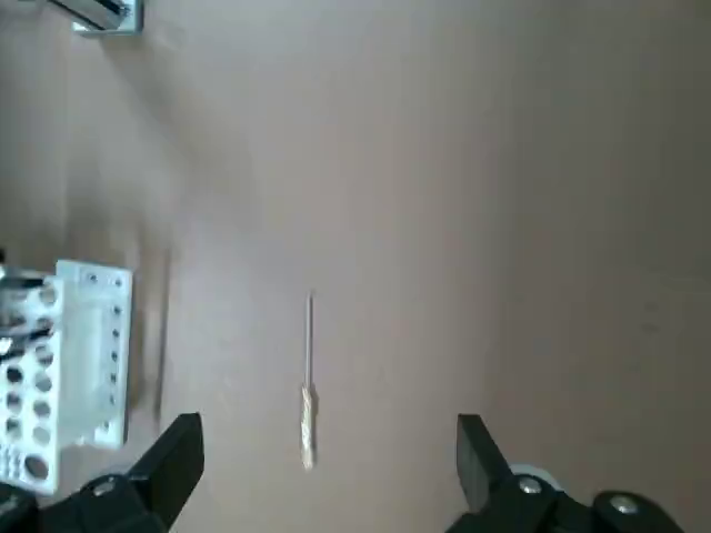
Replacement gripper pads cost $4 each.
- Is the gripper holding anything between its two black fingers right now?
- No, nothing is gripped between the fingers.
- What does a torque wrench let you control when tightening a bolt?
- The tightening torque applied
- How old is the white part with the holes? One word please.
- Unknown
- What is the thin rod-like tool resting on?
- It's lying on the plain beige-brown surface.
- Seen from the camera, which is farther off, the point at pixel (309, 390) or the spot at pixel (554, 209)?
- The point at pixel (309, 390)
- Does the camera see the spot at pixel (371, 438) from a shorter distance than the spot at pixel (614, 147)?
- Nope
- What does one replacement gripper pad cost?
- One replacement pad costs $4.
